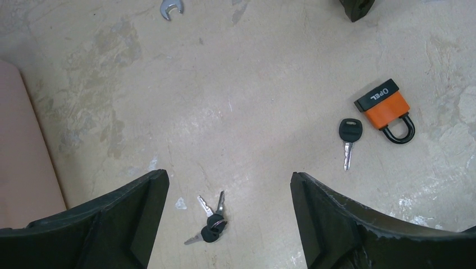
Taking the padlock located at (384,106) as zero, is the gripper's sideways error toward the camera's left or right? left
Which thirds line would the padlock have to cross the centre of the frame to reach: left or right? left
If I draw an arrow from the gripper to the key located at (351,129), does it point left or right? right
